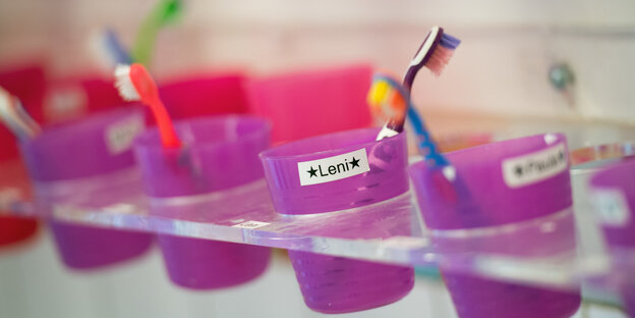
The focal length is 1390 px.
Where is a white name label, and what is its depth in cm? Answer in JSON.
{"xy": [334, 167], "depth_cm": 70.1}
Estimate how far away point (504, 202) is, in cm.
62.7
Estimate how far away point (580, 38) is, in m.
0.834
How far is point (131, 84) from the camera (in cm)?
78.8
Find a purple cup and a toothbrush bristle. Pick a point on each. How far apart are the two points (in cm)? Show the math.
Purple cup: at (340, 190), depth ~ 70.9 cm
Toothbrush bristle: at (442, 53), depth ~ 68.5 cm
Difference across the image ~ 8.4 cm
Depth difference = 70.9 - 68.5 = 2.4 cm
Straight-line distance = sqrt(difference across the image**2 + depth difference**2) = sqrt(8.4**2 + 2.4**2) = 8.7 cm
